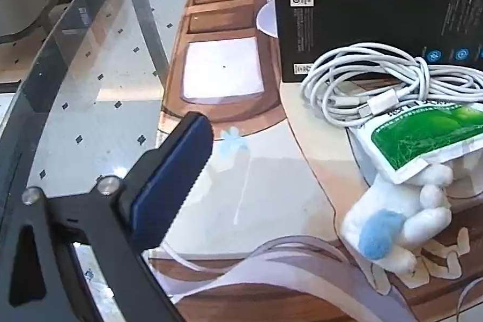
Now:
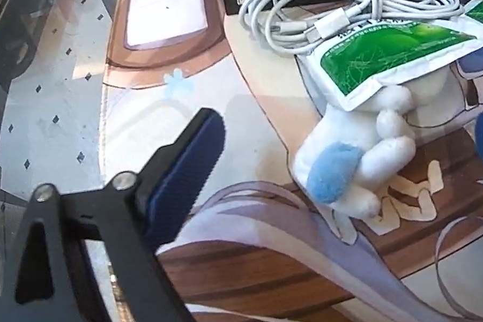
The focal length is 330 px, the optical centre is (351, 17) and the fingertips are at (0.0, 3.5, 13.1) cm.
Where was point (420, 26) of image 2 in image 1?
[461, 109]
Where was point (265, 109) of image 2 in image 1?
[316, 173]
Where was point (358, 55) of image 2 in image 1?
[407, 134]
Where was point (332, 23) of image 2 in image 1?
[384, 102]
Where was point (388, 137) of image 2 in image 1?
[429, 207]
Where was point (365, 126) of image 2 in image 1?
[408, 196]
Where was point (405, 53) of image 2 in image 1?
[448, 136]
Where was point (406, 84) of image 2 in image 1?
[447, 163]
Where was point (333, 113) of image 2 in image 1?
[381, 183]
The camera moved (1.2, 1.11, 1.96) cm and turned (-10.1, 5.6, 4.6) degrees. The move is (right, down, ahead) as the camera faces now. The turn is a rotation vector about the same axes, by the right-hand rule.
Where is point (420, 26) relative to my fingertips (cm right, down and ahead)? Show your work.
In image 1: (461, 109)
Lens distortion: too large to triangulate
Estimated depth ~ 16.4 cm
Right of the camera = (x - centre x) * depth / focal length = (420 - 351) * 16.4 / 330 = 3.4 cm
Down from the camera = (y - centre y) * depth / focal length = (26 - 17) * 16.4 / 330 = 0.4 cm
Offset = (right, down, depth) - fingertips = (3.4, 0.4, 16.4) - (0.0, 3.5, 13.1) = (3.4, -3.1, 3.3) cm
Between the fingers? no
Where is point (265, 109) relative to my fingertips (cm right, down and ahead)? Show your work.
In image 1: (316, 173)
Lens distortion: too large to triangulate
Estimated depth ~ 14.8 cm
Right of the camera ~ -4.1 cm
Down from the camera ~ 4.3 cm
Offset = (right, down, depth) - fingertips = (-4.1, 4.3, 14.8) - (0.0, 3.5, 13.1) = (-4.1, 0.8, 1.7) cm
Between the fingers? maybe
